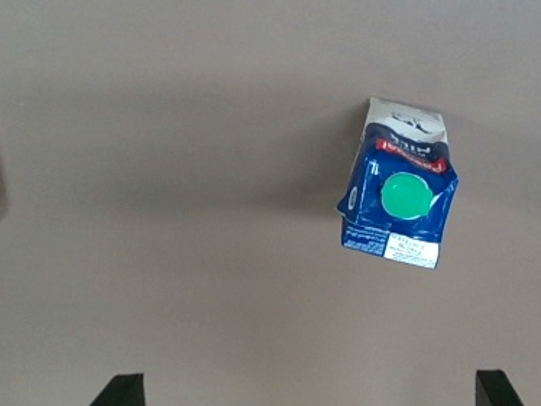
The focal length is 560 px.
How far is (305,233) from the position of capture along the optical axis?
621 millimetres

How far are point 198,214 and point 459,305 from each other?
310 mm

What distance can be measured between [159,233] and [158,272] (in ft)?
0.159

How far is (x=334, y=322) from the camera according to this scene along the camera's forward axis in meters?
0.652

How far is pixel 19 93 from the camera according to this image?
2.036 feet

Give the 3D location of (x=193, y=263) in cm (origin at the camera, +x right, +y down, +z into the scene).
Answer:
(-8.5, 6.8, 65.5)

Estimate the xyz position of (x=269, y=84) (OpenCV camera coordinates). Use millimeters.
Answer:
(0, -121, 574)

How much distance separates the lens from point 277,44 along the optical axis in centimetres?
55.9

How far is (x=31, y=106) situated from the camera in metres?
0.623

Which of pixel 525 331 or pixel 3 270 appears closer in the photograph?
pixel 525 331

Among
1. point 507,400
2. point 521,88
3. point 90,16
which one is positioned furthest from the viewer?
point 90,16

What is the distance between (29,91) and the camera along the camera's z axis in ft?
2.027

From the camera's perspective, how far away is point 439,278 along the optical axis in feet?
2.013

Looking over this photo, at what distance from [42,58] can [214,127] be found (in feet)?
0.620

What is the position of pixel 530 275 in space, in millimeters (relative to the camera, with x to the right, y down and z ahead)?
(288, 81, 594)

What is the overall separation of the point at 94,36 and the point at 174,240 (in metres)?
0.231

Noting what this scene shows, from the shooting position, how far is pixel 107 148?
625 millimetres

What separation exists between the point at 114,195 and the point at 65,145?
0.074m

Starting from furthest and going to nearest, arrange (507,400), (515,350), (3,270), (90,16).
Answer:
(3,270), (515,350), (90,16), (507,400)

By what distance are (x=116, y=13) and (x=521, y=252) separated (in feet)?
1.618

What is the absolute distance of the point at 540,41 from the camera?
51.4 cm

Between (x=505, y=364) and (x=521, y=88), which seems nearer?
(x=521, y=88)

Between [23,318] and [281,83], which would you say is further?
[23,318]
